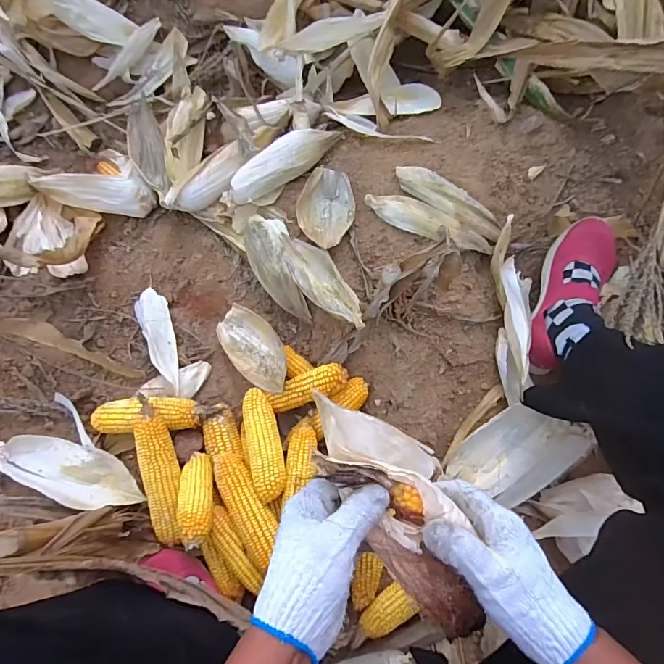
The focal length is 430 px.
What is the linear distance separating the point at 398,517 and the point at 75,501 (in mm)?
515

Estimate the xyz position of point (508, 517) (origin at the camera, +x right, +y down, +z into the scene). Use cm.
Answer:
(13.7, 14.4, 32.9)

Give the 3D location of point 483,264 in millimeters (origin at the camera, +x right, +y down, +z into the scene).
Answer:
(258, -114, 721)

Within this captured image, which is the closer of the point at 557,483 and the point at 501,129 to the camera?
the point at 557,483

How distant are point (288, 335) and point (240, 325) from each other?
0.086 meters

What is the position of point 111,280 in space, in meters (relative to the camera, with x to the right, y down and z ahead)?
(-0.400, -0.094, 0.772)

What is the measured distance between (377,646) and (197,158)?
87.2 centimetres

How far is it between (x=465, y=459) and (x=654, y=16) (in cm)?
63.6

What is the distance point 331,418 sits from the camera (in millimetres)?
325

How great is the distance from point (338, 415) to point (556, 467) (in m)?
0.431

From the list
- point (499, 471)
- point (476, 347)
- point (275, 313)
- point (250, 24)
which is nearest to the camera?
point (499, 471)

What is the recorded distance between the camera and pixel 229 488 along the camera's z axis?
603 mm

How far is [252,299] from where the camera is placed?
76.8 cm

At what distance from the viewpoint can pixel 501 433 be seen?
0.648 m

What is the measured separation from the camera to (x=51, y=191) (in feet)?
2.604

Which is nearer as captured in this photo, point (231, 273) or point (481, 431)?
point (481, 431)

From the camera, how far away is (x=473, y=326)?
2.265 ft

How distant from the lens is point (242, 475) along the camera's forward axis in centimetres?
61.0

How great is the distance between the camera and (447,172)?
29.08 inches

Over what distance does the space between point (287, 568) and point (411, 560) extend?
9.6 cm

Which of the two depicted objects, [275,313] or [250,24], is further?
[250,24]

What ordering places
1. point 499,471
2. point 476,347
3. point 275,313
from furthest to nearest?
point 275,313
point 476,347
point 499,471

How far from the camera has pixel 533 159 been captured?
29.08 inches
